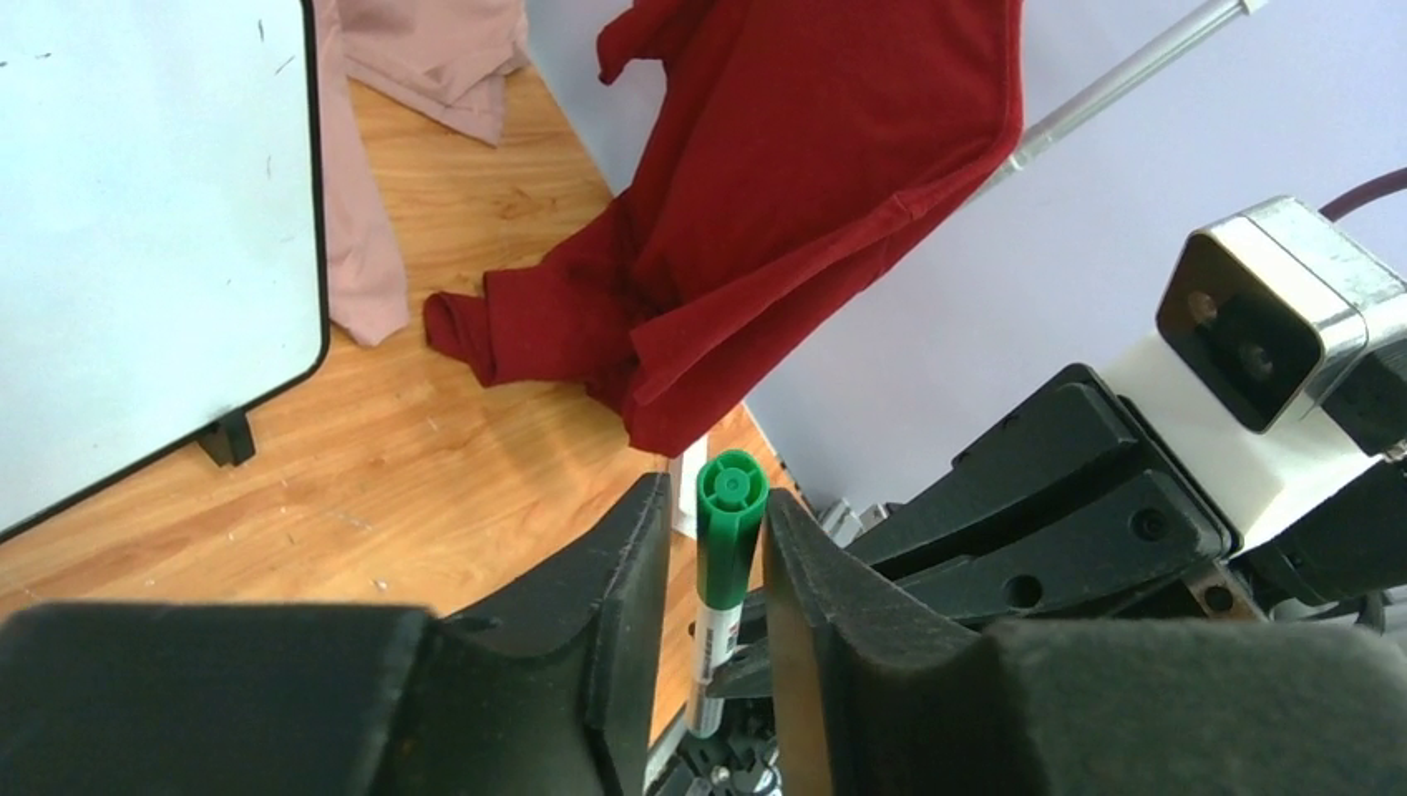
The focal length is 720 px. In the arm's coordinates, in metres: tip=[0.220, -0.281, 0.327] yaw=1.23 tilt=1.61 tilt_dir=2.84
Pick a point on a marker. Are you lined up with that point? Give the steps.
Marker: at (730, 480)
Going straight down, the gripper lands at: (223, 782)
Offset right in the picture ≈ -0.013 m (as if seen from straight overhead; perspective puts the point's pixel right of the landing spot)
Offset up in the picture ≈ -0.013 m (as if seen from straight overhead; perspective puts the point's pixel above the landing spot)
Picture right, in the arm's axes = (cos(yaw), sin(yaw)) = (cos(1.23), sin(1.23)) = (0.334, 0.942)
Picture up, in the arm's axes = (-sin(yaw), cos(yaw)) = (-0.942, 0.334)
Move = offset right × picture right + offset up × picture up = -0.013 × (0.334, 0.942) + (-0.013) × (-0.942, 0.334) = (0.008, -0.017) m
New position = tip + move = (0.220, -0.281) + (0.008, -0.017) = (0.228, -0.298) m
Distance to move = √(0.008² + (-0.017)²) = 0.019 m
Lined up (within 0.02 m)? 0.019 < 0.02, so yes
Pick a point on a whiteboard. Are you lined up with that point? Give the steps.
Whiteboard: at (163, 297)
Going straight down, the gripper lands at: (223, 782)
Offset right in the picture ≈ -0.123 m
Offset up in the picture ≈ 0.145 m
Picture right, in the arm's axes = (cos(yaw), sin(yaw)) = (cos(1.23), sin(1.23)) = (0.334, 0.942)
Picture up, in the arm's axes = (-sin(yaw), cos(yaw)) = (-0.942, 0.334)
Move = offset right × picture right + offset up × picture up = -0.123 × (0.334, 0.942) + 0.145 × (-0.942, 0.334) = (-0.178, -0.067) m
New position = tip + move = (0.220, -0.281) + (-0.178, -0.067) = (0.042, -0.348) m
Distance to move = √((-0.178)² + (-0.067)²) = 0.190 m
Lined up (within 0.02 m)? 0.190 ≥ 0.02, so no
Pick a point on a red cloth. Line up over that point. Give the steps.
Red cloth: at (837, 125)
Going straight down, the gripper lands at: (223, 782)
Offset right in the picture ≈ 0.111 m
Offset up in the picture ≈ 0.348 m
Picture right, in the arm's axes = (cos(yaw), sin(yaw)) = (cos(1.23), sin(1.23)) = (0.334, 0.942)
Picture up, in the arm's axes = (-sin(yaw), cos(yaw)) = (-0.942, 0.334)
Move = offset right × picture right + offset up × picture up = 0.111 × (0.334, 0.942) + 0.348 × (-0.942, 0.334) = (-0.291, 0.221) m
New position = tip + move = (0.220, -0.281) + (-0.291, 0.221) = (-0.071, -0.060) m
Distance to move = √((-0.291)² + 0.221²) = 0.365 m
Lined up before the move (within 0.02 m)? 0.365 ≥ 0.02, so no
